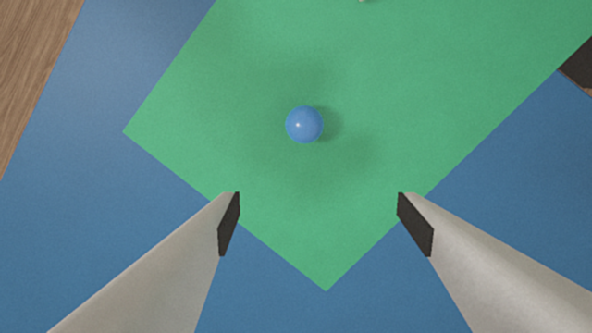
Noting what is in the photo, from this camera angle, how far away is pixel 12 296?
0.502m

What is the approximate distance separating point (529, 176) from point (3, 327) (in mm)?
749

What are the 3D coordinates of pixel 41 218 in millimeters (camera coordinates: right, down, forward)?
(-337, 69, 467)

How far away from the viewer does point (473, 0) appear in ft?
1.226

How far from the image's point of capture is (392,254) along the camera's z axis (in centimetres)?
45.7

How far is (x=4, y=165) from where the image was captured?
1333mm

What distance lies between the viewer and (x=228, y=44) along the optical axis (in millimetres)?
397

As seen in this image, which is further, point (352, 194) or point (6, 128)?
point (6, 128)

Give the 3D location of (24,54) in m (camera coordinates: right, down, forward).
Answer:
(-0.939, -0.389, 1.220)

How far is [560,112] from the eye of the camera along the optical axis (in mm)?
400

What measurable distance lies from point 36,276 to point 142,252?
161 millimetres

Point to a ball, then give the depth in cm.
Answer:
[304,124], 37.4 cm

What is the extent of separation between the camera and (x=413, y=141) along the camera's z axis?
1.367 feet

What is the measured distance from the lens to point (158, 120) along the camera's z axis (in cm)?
42.4

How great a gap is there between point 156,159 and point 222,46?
0.525ft

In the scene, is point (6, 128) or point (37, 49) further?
point (6, 128)

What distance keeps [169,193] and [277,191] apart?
138 mm

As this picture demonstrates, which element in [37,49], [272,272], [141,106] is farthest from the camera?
[37,49]
